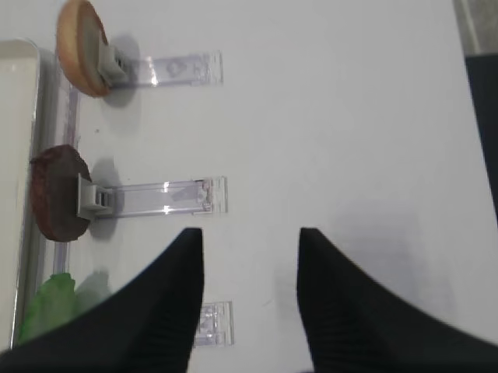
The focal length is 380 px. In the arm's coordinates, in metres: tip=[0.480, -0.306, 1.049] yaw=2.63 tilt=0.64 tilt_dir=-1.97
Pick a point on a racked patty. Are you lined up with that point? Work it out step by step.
Racked patty: at (57, 193)
Where the gripper would land if lowered vertically: (269, 267)
Offset right in the image ~ -0.179 m
Offset up in the image ~ 0.060 m
Image right, in the arm's axes = (cos(yaw), sin(yaw)) = (cos(2.63), sin(2.63)) = (-0.872, 0.490)
Image up, in the arm's axes = (-sin(yaw), cos(yaw)) = (-0.490, -0.872)
Move = offset right * image right + offset up * image up = -0.179 * (-0.872, 0.490) + 0.060 * (-0.490, -0.872) = (0.127, -0.140) m
Target = tip + move = (0.480, -0.306) + (0.127, -0.140) = (0.607, -0.446) m
Length of the move = sqrt(0.127**2 + (-0.140)**2) = 0.189 m
Lined up (within 0.02 m)? 0.189 >= 0.02, so no
